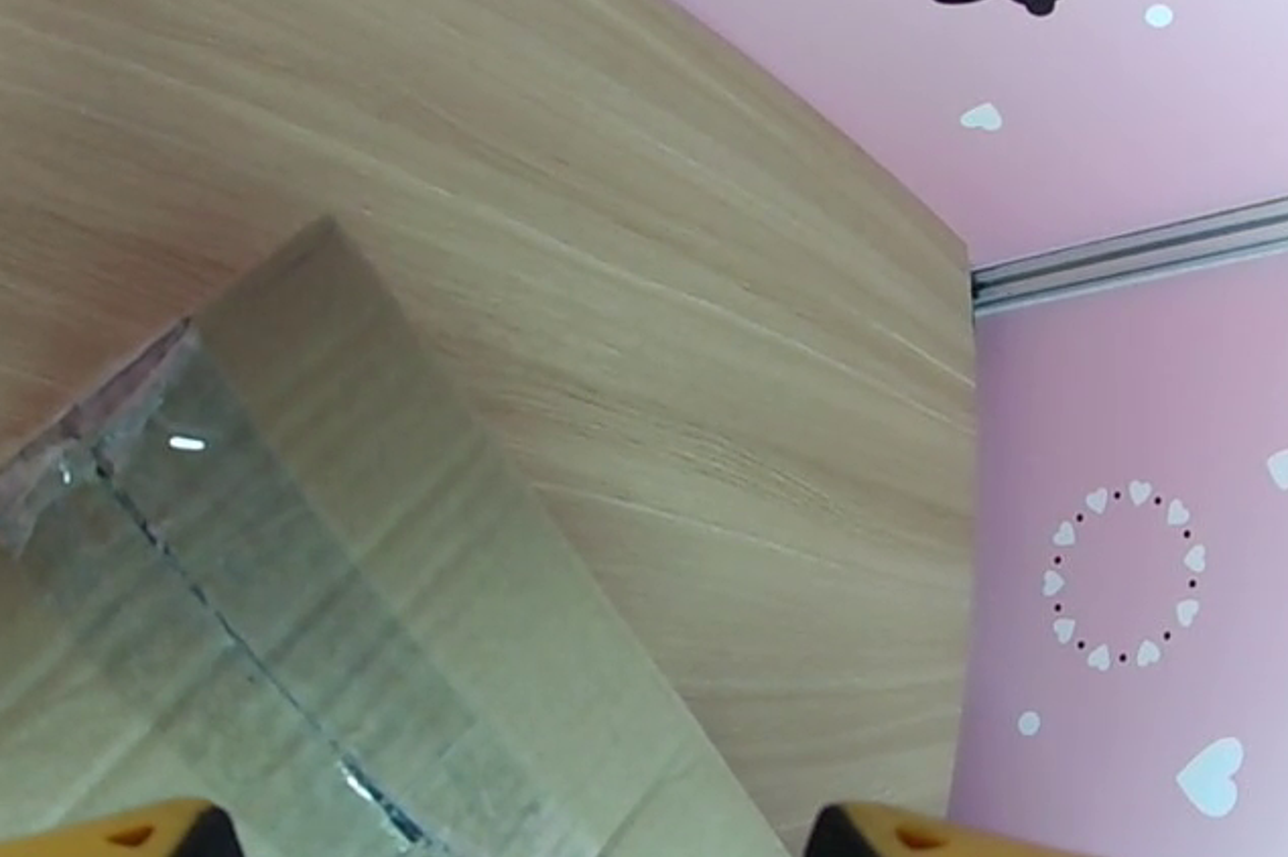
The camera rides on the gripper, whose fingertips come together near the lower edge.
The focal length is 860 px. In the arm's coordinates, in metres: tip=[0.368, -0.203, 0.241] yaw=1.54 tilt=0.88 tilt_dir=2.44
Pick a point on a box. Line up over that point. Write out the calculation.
Box: pixel (301, 648)
Spot straight below the gripper: (307, 748)
Gap right in the picture ≈ -0.002 m
Gap up in the picture ≈ 0.019 m
Picture right, in the arm's axes = (cos(yaw), sin(yaw)) = (cos(1.54), sin(1.54)) = (0.031, 1.000)
Picture up, in the arm's axes = (-sin(yaw), cos(yaw)) = (-1.000, 0.031)
Move = gap right * picture right + gap up * picture up = -0.002 * (0.031, 1.000) + 0.019 * (-1.000, 0.031) = (-0.019, -0.001) m
Target = tip + move = (0.368, -0.203) + (-0.019, -0.001) = (0.349, -0.204) m
Distance to move = sqrt((-0.019)^2 + (-0.001)^2) = 0.019 m
Already lined up (within 0.02 m)? 0.019 < 0.02, so yes
